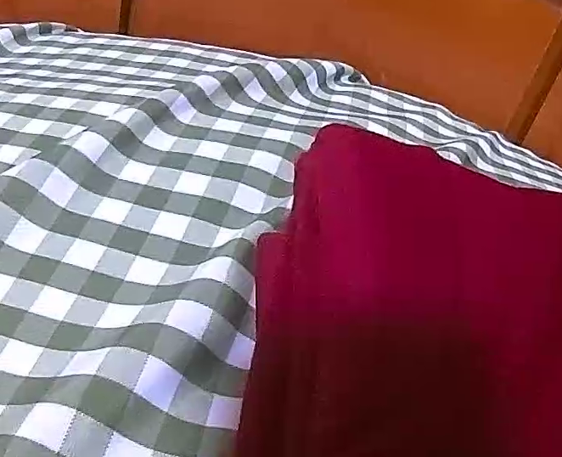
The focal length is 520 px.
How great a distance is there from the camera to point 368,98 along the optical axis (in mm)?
422

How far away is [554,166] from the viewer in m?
0.430

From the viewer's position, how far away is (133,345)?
177mm

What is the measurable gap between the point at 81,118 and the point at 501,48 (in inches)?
14.44

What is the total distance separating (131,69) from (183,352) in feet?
0.903

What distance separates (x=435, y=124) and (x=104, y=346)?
323mm

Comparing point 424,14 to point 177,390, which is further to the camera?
point 424,14

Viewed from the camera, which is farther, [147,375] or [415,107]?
[415,107]

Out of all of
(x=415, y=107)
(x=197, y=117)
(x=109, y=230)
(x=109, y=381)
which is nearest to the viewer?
(x=109, y=381)

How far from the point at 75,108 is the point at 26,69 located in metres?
0.099

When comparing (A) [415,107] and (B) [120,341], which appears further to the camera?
(A) [415,107]

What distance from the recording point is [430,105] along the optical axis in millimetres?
450

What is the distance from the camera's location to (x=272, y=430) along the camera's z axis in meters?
0.143

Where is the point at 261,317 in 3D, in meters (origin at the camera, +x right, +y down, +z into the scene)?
(-0.007, 0.033, 0.193)

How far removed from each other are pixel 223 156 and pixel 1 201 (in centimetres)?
12.0

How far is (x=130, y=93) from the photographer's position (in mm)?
327

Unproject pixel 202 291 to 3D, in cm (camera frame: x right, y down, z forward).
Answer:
(-3.1, 2.4, 20.4)

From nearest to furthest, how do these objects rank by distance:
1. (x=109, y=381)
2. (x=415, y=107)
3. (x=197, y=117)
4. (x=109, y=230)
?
(x=109, y=381) → (x=109, y=230) → (x=197, y=117) → (x=415, y=107)

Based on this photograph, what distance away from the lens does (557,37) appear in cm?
42.5

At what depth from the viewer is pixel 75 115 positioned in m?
0.295

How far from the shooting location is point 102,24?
49.6 cm

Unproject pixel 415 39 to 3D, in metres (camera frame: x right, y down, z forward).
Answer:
(0.120, -0.182, 0.461)

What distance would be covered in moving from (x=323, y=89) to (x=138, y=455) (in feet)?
1.079
